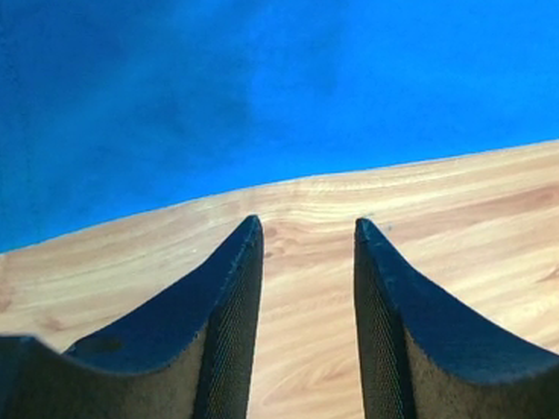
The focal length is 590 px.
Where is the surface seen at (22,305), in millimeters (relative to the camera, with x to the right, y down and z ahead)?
(-81, 30, 193)

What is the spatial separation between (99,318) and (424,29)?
14.5cm

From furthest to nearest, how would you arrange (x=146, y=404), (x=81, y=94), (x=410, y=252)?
(x=410, y=252)
(x=81, y=94)
(x=146, y=404)

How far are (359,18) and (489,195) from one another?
12.2cm

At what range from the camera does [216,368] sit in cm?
7.9

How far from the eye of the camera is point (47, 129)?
14.4 centimetres

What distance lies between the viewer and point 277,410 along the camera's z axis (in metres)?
0.301

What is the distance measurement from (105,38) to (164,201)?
0.053 m

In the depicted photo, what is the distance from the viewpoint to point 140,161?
16.3 cm

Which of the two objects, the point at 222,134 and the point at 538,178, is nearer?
the point at 222,134

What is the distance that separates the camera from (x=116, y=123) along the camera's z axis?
15.3 centimetres

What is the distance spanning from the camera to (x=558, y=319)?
36.8 centimetres

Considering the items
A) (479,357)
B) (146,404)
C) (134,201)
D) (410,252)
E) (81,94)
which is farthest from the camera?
(410,252)

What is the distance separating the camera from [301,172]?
0.193 m

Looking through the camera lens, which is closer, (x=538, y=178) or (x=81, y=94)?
(x=81, y=94)

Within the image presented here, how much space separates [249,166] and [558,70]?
4.80 inches

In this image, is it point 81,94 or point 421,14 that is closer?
point 81,94

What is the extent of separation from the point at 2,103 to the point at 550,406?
131 millimetres

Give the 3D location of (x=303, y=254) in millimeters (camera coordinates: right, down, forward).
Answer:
(9, 17, 231)

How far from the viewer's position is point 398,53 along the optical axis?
6.99 inches

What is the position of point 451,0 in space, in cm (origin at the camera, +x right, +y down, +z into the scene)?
(5.2, -6.3, 17.2)

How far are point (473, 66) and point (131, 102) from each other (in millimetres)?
113

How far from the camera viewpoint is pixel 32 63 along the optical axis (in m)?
0.134
